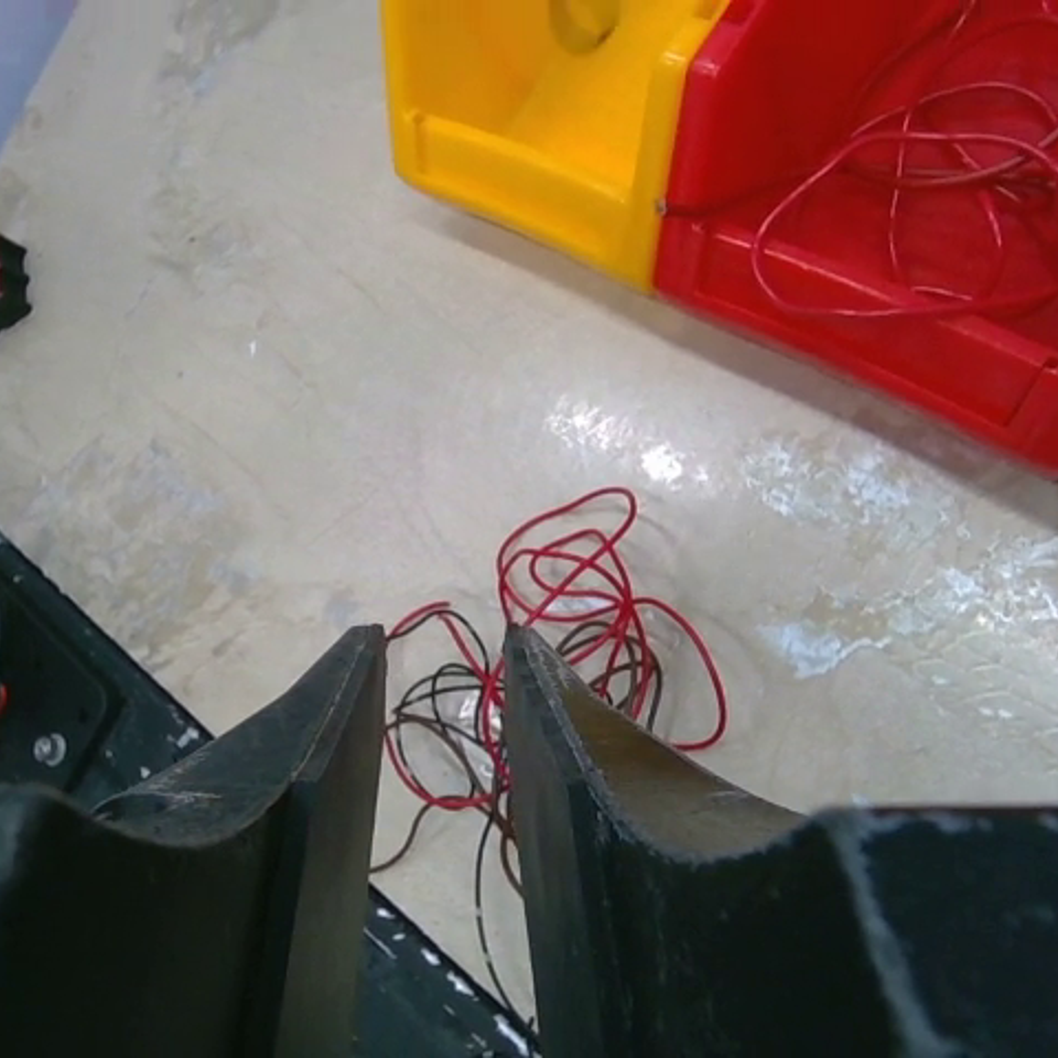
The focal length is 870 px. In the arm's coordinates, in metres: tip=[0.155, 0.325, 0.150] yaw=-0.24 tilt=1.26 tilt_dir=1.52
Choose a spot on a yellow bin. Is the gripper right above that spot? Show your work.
Yellow bin: at (534, 109)
Where the gripper would land: (667, 728)
Offset right in the image ≈ -0.028 m
Offset up in the image ≈ 0.235 m
Image right, in the arm's axes = (cos(yaw), sin(yaw)) = (cos(-0.24), sin(-0.24)) = (0.971, -0.238)
Image up, in the arm's axes = (-sin(yaw), cos(yaw)) = (0.238, 0.971)
Move = offset right × image right + offset up × image up = -0.028 × (0.971, -0.238) + 0.235 × (0.238, 0.971) = (0.029, 0.235) m
New position = tip + move = (0.155, 0.325) + (0.029, 0.235) = (0.184, 0.560) m
Distance to move = √(0.029² + 0.235²) = 0.237 m
Lined up (within 0.02 m)? 0.237 ≥ 0.02, so no
